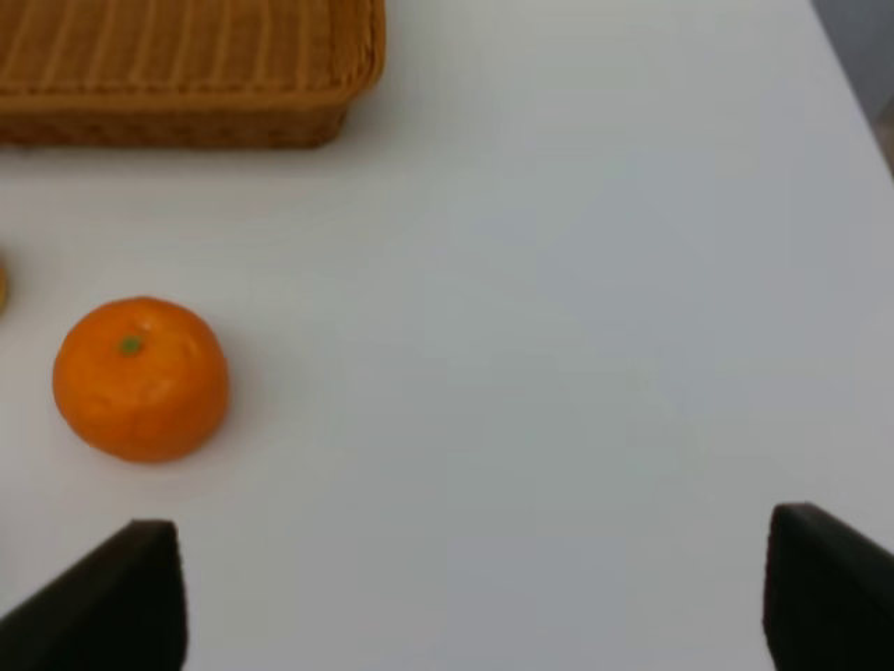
**Question:** fingertips to the tan basket at (168, 123) under 30 cm?
**Answer:** nope

